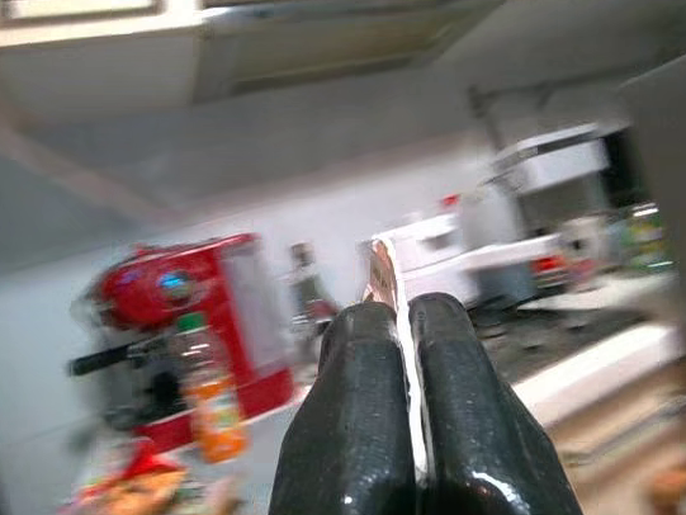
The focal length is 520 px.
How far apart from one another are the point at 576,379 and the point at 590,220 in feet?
2.004

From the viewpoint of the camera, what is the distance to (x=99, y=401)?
900 millimetres

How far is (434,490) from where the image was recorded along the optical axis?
2.37 inches

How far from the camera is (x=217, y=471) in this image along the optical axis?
0.610 meters

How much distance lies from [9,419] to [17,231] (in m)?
0.311

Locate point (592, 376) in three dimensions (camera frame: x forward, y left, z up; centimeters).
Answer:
(57.9, -28.6, -13.6)

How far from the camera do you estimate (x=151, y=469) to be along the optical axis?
48.7cm

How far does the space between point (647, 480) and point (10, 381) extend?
0.947 metres

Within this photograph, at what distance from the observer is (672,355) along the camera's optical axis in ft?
1.977

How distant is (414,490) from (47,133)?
1044 mm

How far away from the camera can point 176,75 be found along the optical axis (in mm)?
870

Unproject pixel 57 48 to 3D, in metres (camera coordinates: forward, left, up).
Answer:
(0.680, 0.371, 0.271)

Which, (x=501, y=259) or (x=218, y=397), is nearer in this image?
(x=218, y=397)

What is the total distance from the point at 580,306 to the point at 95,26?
0.836 meters

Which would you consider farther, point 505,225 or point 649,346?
point 505,225

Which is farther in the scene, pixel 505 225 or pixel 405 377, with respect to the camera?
pixel 505 225

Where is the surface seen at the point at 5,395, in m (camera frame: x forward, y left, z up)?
(0.857, 0.553, -0.226)

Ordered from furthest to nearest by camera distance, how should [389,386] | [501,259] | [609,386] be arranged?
1. [501,259]
2. [609,386]
3. [389,386]

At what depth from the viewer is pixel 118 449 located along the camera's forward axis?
827mm

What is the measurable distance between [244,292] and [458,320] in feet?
2.458

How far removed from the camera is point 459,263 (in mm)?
889

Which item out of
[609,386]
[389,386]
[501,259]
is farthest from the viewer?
[501,259]

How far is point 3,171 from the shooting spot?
0.896 meters
